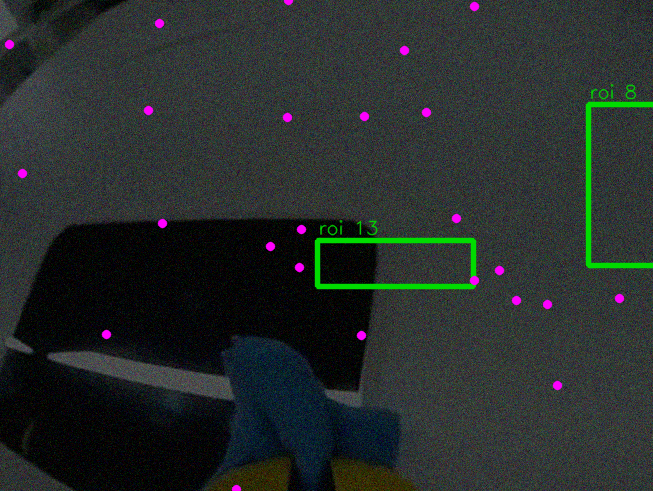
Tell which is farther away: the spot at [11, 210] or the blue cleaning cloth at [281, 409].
the spot at [11, 210]
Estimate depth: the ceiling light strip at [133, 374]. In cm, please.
14.9 cm
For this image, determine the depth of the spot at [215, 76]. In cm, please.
31.2 cm
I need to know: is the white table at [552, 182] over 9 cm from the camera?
yes
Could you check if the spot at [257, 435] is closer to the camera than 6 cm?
no
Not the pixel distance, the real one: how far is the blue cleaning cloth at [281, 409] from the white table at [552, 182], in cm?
18.8 cm
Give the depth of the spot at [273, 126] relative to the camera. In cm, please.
24.3 cm
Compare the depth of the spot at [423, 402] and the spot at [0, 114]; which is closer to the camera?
the spot at [423, 402]
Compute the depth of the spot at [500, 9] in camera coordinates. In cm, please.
34.6 cm
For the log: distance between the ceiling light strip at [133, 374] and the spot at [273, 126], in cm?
17.9 cm
